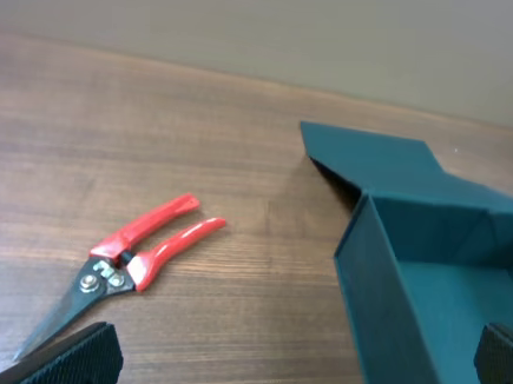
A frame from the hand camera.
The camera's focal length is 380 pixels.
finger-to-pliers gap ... 22.6cm
